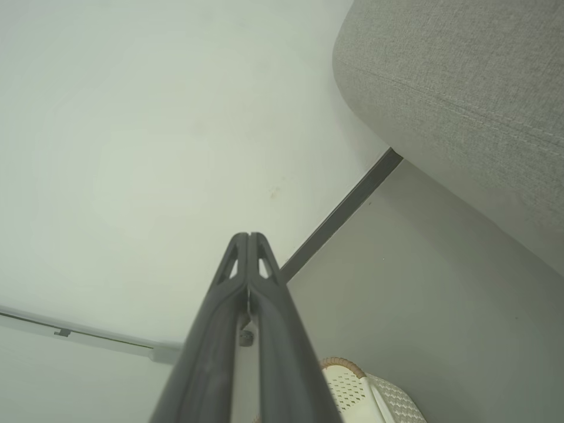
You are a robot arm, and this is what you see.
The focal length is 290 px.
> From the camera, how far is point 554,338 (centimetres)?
36.1 cm
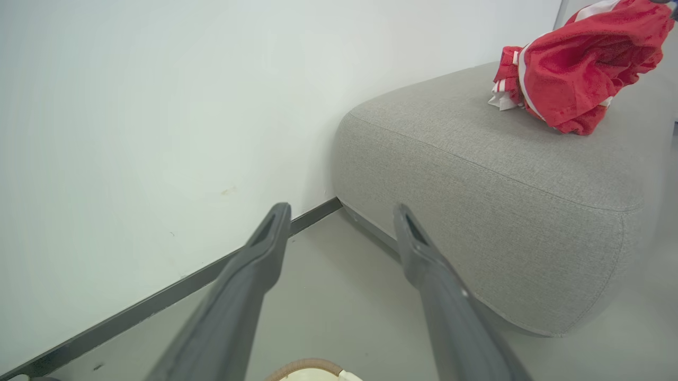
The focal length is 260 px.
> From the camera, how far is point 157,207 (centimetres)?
48.4 cm
